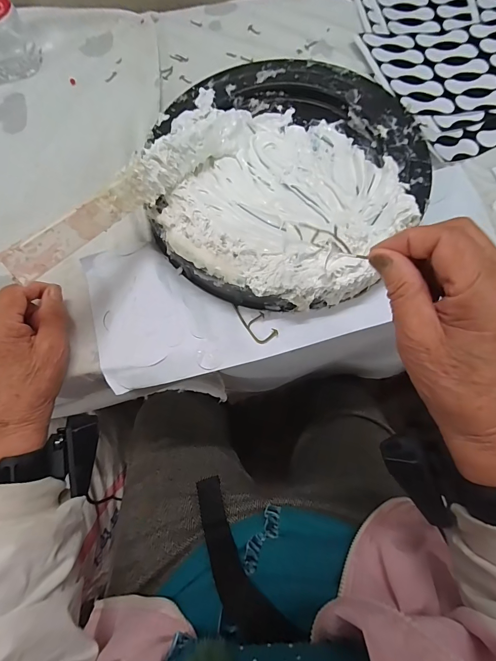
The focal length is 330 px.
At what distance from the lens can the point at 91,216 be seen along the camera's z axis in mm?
258

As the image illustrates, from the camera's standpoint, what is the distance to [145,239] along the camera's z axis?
34.1 cm

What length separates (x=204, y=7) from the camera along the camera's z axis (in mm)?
462

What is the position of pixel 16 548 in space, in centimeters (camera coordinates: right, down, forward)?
(-16.6, 15.6, 24.1)

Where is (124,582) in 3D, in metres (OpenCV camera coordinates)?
(-0.132, 0.269, 0.358)

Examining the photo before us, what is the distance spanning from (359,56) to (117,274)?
40.3cm

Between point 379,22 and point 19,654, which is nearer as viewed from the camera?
point 19,654

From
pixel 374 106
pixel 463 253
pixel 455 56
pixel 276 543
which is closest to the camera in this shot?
pixel 463 253

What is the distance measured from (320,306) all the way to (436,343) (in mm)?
144

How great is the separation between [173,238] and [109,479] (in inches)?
21.34

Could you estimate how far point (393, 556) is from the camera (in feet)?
0.943

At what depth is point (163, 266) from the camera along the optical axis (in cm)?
33.1

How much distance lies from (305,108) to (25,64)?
373 millimetres

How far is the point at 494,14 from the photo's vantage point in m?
0.458

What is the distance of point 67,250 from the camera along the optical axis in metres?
0.251

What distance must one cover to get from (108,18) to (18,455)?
559mm

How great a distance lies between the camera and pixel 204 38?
1.458 ft

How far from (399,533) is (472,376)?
0.219 metres

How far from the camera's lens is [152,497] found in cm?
42.2

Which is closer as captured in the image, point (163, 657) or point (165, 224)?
point (163, 657)

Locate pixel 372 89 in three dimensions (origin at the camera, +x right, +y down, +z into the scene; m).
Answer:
(0.131, -0.253, 0.350)

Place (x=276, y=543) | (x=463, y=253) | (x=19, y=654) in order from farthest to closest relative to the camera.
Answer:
(x=276, y=543) → (x=19, y=654) → (x=463, y=253)

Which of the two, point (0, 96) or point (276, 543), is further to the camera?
point (0, 96)
